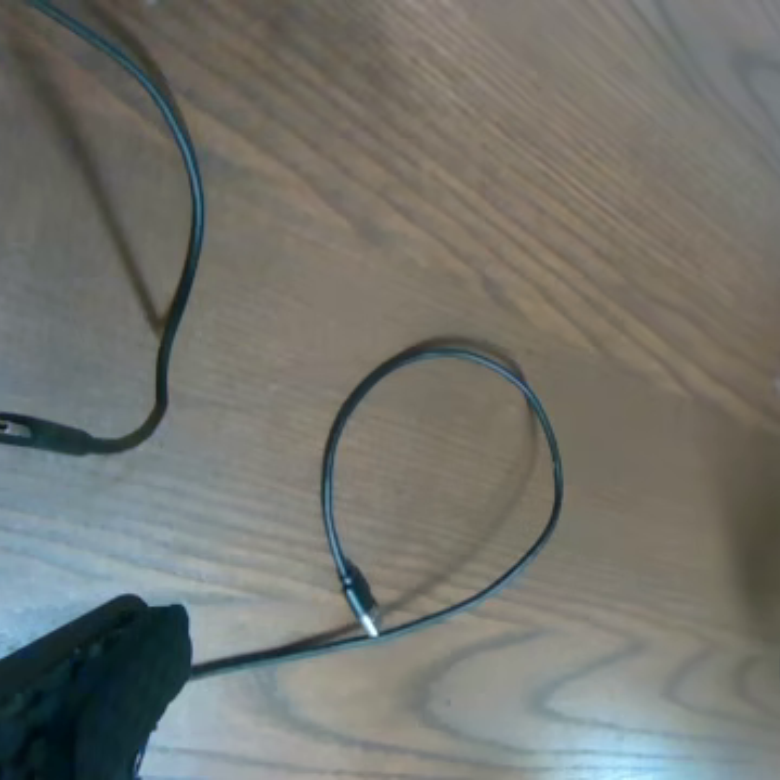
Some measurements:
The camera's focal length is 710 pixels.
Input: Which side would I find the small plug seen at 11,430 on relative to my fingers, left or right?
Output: For the small plug seen at 11,430, it's left.
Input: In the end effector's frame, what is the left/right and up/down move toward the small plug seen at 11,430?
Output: Shift 18.3 cm to the left and 5.9 cm down.
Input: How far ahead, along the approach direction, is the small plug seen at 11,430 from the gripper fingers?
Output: I'd say 16.3 cm.
